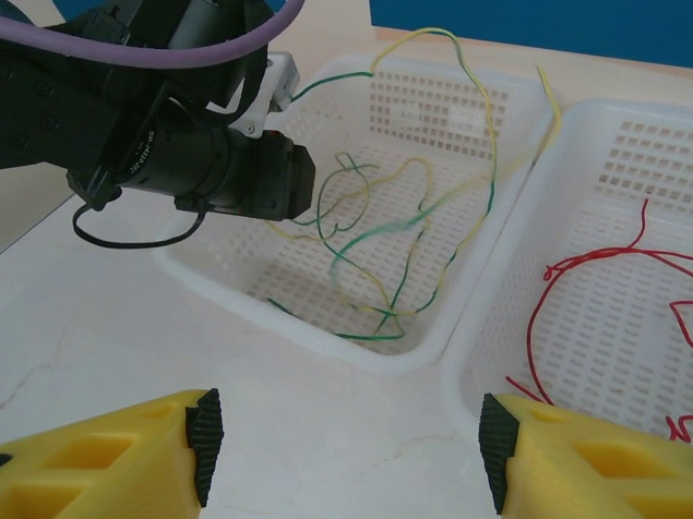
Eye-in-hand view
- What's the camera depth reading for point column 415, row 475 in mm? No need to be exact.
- ~323 millimetres
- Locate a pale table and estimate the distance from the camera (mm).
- column 162, row 346, 426 millimetres
